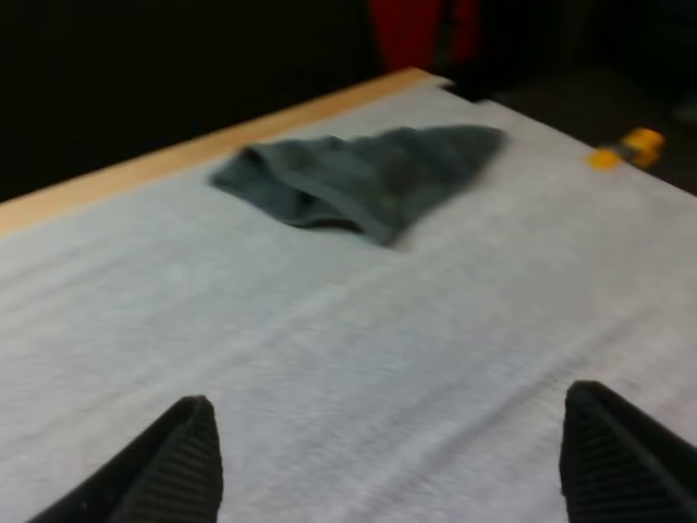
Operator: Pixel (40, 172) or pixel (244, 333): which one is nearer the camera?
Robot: Pixel (244, 333).
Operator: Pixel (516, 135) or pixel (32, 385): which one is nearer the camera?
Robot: Pixel (32, 385).
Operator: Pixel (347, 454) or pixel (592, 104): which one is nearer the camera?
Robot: Pixel (347, 454).
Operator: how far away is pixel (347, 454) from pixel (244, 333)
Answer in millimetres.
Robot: 139 millimeters.
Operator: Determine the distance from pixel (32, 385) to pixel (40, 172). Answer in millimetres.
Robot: 445 millimeters.
